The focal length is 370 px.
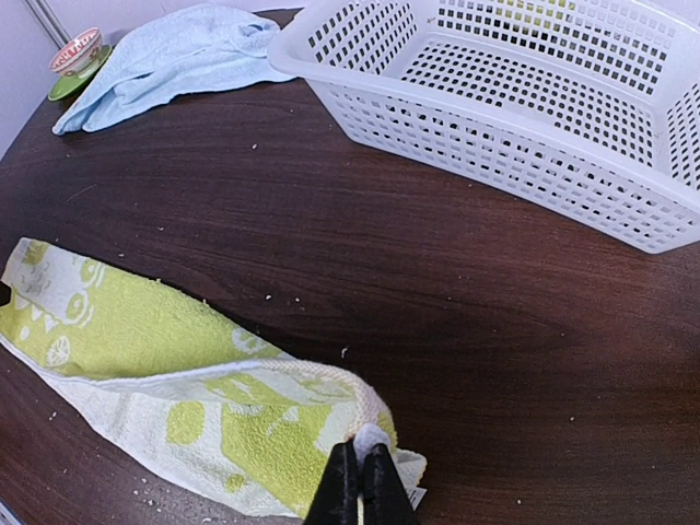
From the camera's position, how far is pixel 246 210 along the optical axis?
0.956 ft

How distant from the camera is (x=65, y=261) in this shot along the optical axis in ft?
0.959

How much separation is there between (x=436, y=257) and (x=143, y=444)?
0.246m

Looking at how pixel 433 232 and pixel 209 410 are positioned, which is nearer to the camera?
pixel 209 410

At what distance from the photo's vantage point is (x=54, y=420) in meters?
0.229

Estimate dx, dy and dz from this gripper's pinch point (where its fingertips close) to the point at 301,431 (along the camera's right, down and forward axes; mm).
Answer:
(-33, 43, 103)

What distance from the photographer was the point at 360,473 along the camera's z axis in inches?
3.10

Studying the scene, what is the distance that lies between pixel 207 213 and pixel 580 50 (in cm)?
40.2

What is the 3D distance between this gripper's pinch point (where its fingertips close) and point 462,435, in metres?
0.131

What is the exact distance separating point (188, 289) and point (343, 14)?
0.254m

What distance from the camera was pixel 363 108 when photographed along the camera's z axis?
0.766 feet

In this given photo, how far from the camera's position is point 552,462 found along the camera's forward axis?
179mm

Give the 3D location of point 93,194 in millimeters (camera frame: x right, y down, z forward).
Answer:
(-294, -74, 340)

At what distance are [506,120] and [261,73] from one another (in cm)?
30.8

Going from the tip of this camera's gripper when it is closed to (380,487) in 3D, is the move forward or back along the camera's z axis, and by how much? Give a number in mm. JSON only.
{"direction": "back", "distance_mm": 23}

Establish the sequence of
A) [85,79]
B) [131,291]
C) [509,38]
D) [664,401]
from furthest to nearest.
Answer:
[85,79] → [509,38] → [131,291] → [664,401]

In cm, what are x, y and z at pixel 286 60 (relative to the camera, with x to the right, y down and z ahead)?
(-4.4, -12.6, 20.9)

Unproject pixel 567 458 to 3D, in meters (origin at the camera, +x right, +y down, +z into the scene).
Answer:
(0.129, 0.121, 0.178)

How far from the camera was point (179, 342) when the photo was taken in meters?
0.238

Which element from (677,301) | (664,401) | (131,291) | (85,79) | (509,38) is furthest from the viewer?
(85,79)

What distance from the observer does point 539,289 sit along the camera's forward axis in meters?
0.229

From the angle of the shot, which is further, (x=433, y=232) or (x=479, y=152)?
(x=433, y=232)

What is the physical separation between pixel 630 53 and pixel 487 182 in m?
0.241

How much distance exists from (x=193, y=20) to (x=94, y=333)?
0.442m

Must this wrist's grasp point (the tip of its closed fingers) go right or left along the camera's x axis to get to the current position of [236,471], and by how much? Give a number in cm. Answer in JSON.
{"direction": "left", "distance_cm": 7.4}

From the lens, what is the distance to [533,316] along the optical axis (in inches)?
8.73

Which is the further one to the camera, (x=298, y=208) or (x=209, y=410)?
(x=298, y=208)
